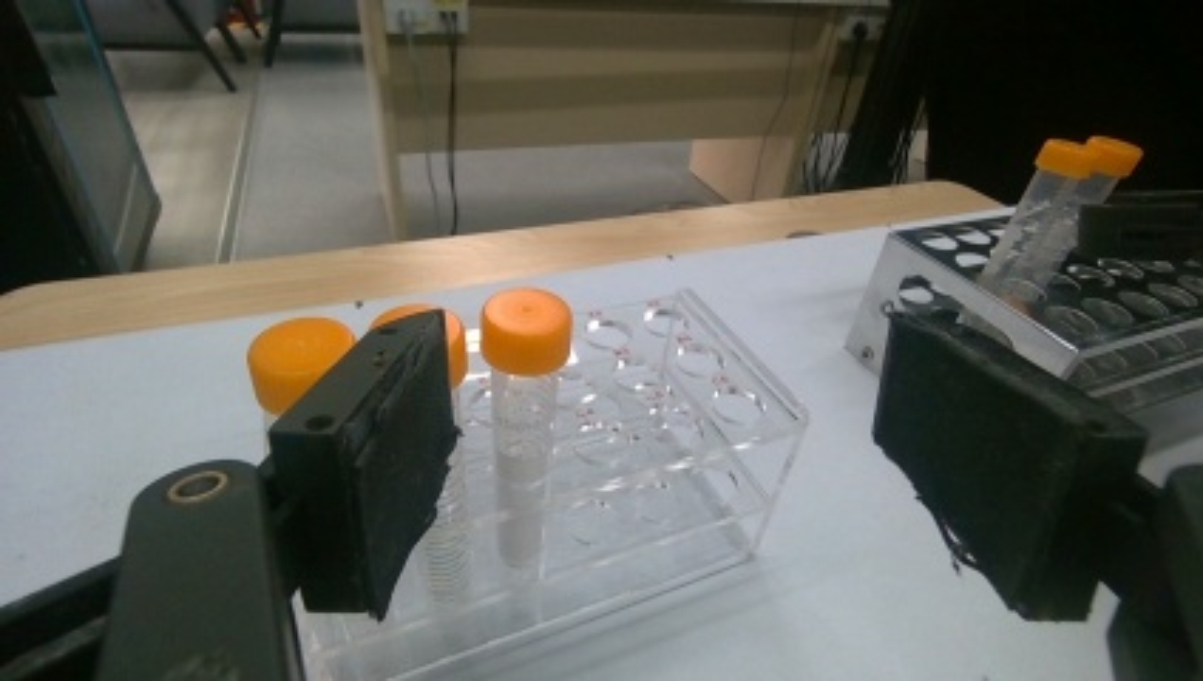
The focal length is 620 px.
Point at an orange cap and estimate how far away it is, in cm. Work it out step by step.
Pixel: (523, 316)
Endpoints: (484, 328), (569, 336)
Size in the image = √((569 - 484)² + (336 - 328)²) = 85 px
Actual size ≈ 1.9 cm
Distance = focal length · actual size / size in the image = 620 · 1.9 / 85 = 13.9 cm
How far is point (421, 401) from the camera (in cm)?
8.6
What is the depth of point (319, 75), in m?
3.113
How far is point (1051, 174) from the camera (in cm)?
26.6
